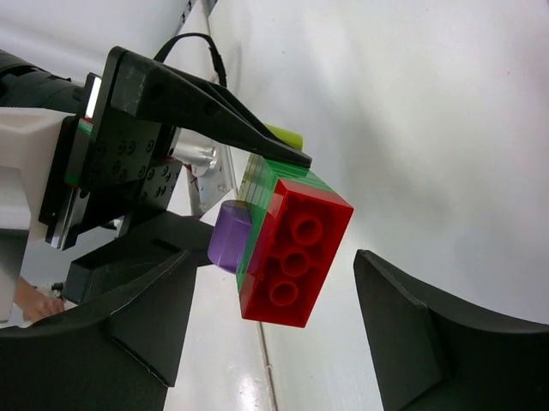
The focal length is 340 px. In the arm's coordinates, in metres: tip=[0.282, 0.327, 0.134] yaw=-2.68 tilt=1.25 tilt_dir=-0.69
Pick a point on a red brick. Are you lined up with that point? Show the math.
Red brick: at (300, 232)
Spot straight below the gripper: (274, 258)
Gap right in the picture ≈ 0.013 m
Gap up in the picture ≈ 0.010 m
Picture right, in the arm's axes = (cos(yaw), sin(yaw)) = (cos(-2.68), sin(-2.68)) = (-0.895, -0.445)
Picture up, in the arm's axes = (-sin(yaw), cos(yaw)) = (0.445, -0.895)
Move = gap right × picture right + gap up × picture up = 0.013 × (-0.895, -0.445) + 0.010 × (0.445, -0.895) = (-0.007, -0.015) m
Goal = tip + move = (0.282, 0.327) + (-0.007, -0.015) = (0.275, 0.312) m
Distance to move = √((-0.007)² + (-0.015)²) = 0.017 m
Lined up (within 0.02 m)? 0.017 < 0.02, so yes
